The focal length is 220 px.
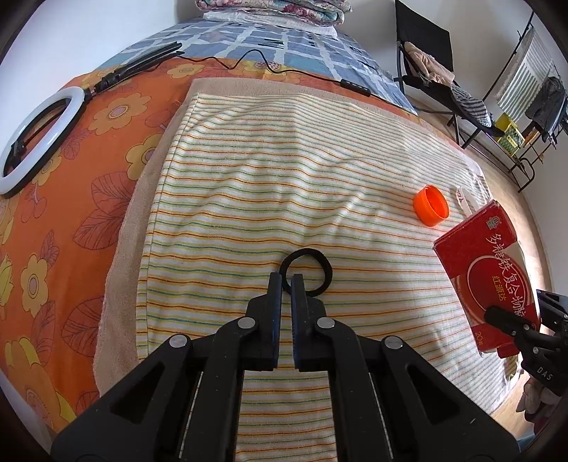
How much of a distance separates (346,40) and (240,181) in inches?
49.78

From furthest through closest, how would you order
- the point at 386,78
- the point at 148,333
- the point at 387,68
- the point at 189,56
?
the point at 387,68 > the point at 386,78 > the point at 189,56 > the point at 148,333

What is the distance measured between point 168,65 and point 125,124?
0.665 ft

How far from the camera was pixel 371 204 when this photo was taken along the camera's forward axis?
0.666 feet

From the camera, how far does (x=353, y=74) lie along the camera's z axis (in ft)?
1.61

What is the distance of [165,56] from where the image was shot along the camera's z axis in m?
0.30

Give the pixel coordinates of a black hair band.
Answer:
[306,272]

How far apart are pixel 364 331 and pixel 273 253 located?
0.09 meters

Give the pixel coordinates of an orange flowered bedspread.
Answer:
[71,213]

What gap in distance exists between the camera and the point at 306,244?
16.6cm

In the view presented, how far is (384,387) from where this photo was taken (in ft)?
0.17

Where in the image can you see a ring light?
[36,135]

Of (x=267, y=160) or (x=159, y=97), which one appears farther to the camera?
(x=159, y=97)

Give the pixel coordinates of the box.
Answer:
(493, 269)

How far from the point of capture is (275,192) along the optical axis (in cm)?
18.2

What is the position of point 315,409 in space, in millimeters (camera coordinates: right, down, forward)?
(21, 129, 110)

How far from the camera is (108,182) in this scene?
169 mm

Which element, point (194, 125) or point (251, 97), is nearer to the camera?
point (194, 125)

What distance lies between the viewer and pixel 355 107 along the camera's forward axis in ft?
0.91

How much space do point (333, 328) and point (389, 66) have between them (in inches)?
71.90

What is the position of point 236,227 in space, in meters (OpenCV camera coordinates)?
(-0.037, 0.003, 0.162)
